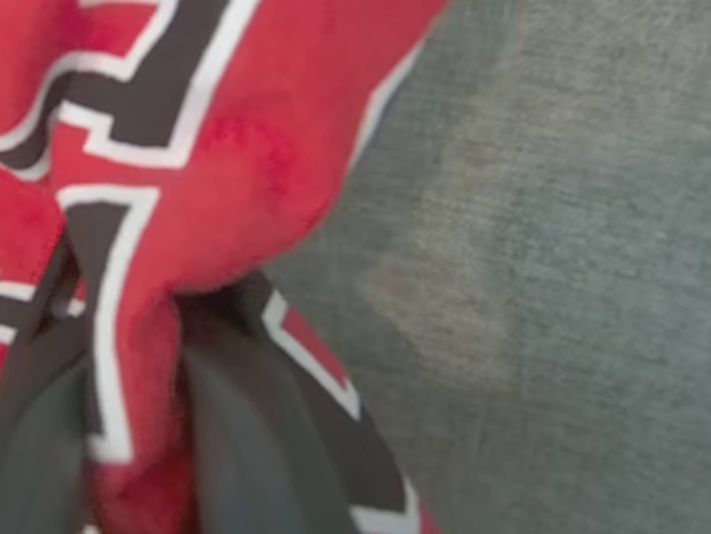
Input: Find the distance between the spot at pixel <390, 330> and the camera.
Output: about 130 millimeters
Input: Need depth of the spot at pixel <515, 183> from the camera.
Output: about 124 millimeters
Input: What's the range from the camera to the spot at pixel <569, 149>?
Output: about 123 millimeters
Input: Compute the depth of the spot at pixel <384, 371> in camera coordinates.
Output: about 131 millimeters
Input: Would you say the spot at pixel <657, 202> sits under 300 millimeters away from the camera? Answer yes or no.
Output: yes
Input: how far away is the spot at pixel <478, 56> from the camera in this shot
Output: about 122 millimeters
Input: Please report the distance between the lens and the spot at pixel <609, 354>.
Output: about 127 millimeters
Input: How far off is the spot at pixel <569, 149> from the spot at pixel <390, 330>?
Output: about 37 millimeters
